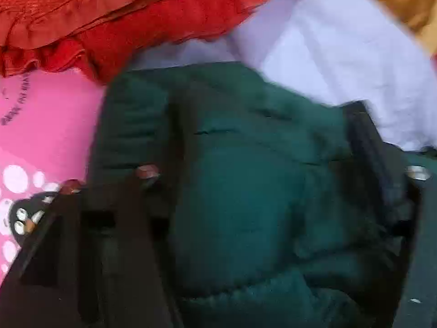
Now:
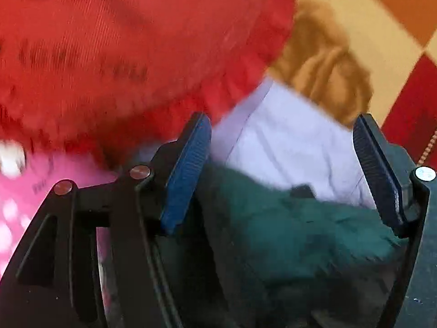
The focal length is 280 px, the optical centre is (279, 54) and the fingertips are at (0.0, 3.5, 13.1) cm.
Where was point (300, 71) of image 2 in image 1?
out of view
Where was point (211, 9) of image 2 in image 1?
out of view
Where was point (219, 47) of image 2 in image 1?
out of view
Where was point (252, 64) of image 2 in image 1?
out of view
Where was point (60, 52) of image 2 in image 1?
out of view
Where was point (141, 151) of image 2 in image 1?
[144, 57]
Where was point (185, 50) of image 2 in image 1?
out of view
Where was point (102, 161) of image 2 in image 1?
[91, 76]
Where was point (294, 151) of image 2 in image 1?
[349, 57]
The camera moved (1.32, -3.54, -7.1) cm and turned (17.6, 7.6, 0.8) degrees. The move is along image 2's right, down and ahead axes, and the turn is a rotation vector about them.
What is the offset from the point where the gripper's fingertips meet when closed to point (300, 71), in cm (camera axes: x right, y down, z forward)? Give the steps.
Match in image 1: out of view, so can't triangulate
Depth by eye ≈ 36.0 cm
Right of the camera = (x - centre x) · depth / focal length = (300 - 279) · 36.0 / 280 = 2.7 cm
Down from the camera = (y - centre y) · depth / focal length = (71 - 54) · 36.0 / 280 = 2.2 cm
From the fingertips = (right, down, depth) - fingertips = (2.7, 2.2, 36.0) - (0.0, 3.5, 13.1) = (2.7, -1.3, 22.9) cm
Between the fingers? no
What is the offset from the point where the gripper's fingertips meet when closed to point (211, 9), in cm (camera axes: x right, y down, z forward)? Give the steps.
Match in image 1: out of view, so can't triangulate
Depth by eye ≈ 25.9 cm
Right of the camera ≈ -6.5 cm
Down from the camera ≈ -4.3 cm
From the fingertips = (right, down, depth) - fingertips = (-6.5, -4.3, 25.9) - (0.0, 3.5, 13.1) = (-6.5, -7.8, 12.8) cm
Between the fingers? no
